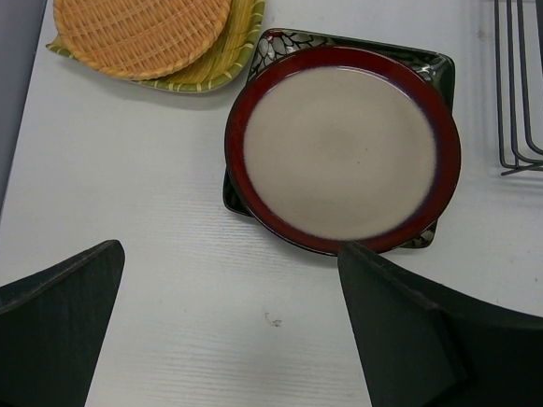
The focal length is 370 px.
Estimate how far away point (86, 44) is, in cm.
35.7
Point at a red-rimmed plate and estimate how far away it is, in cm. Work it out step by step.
Location: (371, 86)
Edge pixels: (225, 150), (460, 150)
Size in the image = 460 - 225 = 235 px
Actual size: about 20.0 cm
Depth = focal length * actual size / size in the image = 370 * 20.0 / 235 = 31.5 cm
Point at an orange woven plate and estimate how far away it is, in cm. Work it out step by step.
Location: (132, 27)
Edge pixels: (57, 28), (221, 28)
Size in the image = 221 - 57 = 164 px
Actual size: about 16.4 cm
Depth = focal length * actual size / size in the image = 370 * 16.4 / 164 = 37.0 cm
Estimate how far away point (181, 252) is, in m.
0.350
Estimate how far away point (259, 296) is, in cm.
33.6
